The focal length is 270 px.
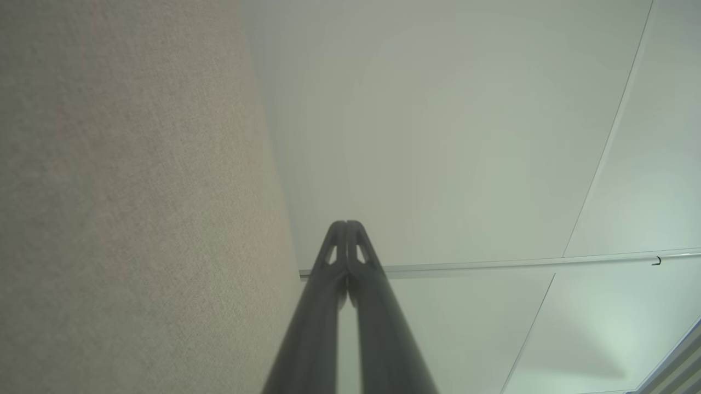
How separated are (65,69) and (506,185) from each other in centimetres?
72.3

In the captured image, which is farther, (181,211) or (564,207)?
(564,207)

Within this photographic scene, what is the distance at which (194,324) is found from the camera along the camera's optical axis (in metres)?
0.215

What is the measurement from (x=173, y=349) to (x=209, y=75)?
23.3 cm

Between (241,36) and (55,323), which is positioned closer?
(55,323)

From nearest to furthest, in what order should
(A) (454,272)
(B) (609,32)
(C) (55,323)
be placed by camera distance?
(C) (55,323) → (B) (609,32) → (A) (454,272)

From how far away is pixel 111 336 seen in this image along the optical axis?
148 mm

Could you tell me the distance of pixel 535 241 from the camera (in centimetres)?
68.1

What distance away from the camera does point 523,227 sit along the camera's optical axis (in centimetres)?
66.8

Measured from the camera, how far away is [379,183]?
0.672 meters

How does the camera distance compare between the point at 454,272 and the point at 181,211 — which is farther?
the point at 454,272

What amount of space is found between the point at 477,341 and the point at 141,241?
0.985 metres

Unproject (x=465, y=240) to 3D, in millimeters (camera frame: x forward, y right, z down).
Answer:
(700, 313, 134)

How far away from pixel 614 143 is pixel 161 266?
839mm

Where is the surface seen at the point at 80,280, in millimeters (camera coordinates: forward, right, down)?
(132, -136, 47)

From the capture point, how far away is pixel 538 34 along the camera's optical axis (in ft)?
1.642

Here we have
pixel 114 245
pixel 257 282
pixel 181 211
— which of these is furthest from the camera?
pixel 257 282

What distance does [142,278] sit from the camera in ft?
0.551

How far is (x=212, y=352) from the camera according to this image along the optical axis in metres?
0.237

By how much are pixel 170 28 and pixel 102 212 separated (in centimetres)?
14.7

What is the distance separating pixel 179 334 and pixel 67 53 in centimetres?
19.2

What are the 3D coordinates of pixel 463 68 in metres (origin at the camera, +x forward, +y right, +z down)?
(0.532, 0.235, -0.242)

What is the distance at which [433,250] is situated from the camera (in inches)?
28.72
